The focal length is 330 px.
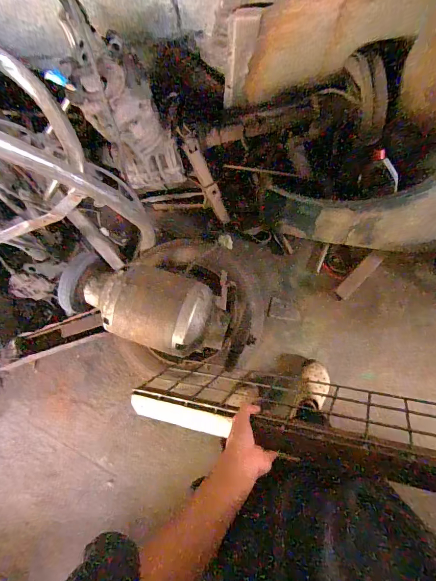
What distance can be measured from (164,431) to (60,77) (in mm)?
1101

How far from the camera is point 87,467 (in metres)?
1.249

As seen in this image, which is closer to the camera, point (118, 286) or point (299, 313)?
point (118, 286)

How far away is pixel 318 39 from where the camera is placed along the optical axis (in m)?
0.926

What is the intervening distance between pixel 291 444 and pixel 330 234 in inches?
32.58

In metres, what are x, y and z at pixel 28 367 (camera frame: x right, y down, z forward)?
(-0.729, 0.296, 1.285)

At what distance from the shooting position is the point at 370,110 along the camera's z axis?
40.15 inches

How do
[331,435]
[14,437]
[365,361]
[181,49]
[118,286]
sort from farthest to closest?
[14,437] → [365,361] → [181,49] → [118,286] → [331,435]

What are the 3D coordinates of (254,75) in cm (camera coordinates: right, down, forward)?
(10.8, -63.3, 98.6)

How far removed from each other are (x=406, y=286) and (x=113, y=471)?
4.057ft

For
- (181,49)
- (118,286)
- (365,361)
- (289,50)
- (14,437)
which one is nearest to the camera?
(118,286)

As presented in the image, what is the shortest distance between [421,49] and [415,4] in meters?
0.104

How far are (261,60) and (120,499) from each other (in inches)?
59.60

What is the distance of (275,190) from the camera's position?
120.0 cm

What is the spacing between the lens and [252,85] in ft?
3.330

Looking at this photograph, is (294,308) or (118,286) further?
(294,308)

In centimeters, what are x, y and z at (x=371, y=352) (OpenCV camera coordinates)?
(54.5, 22.0, 118.8)

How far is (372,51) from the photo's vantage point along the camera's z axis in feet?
3.077

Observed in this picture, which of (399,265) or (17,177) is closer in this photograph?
(17,177)

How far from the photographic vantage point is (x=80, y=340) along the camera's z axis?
50.64 inches

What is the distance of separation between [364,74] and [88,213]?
952 millimetres

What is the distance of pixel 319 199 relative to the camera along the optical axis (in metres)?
1.174

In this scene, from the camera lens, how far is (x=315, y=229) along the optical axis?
3.850 ft
